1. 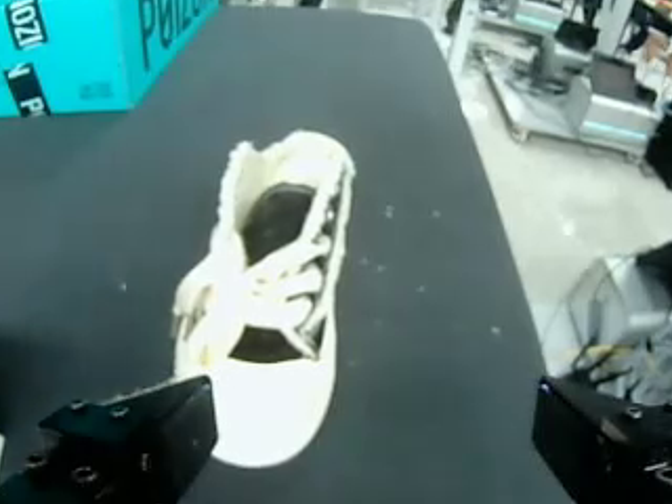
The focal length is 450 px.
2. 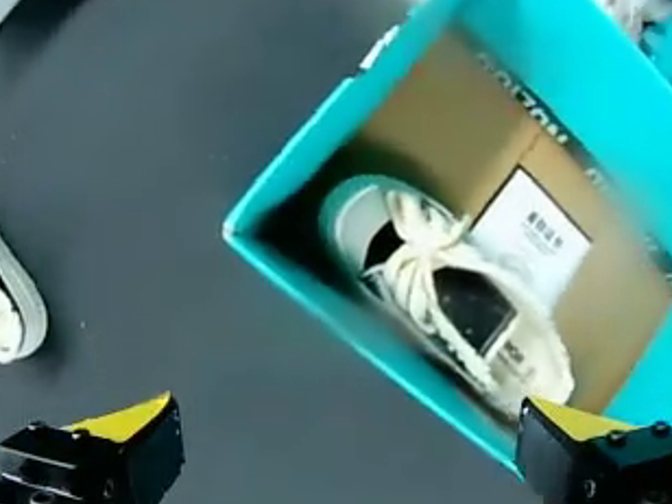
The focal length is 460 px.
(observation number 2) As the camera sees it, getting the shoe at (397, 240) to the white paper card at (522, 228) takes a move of 12.6 cm to the right, 1.3 cm up and 7.8 cm forward.
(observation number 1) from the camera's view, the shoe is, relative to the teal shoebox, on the right.
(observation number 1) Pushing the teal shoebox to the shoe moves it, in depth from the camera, closer
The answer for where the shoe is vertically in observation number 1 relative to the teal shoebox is down.
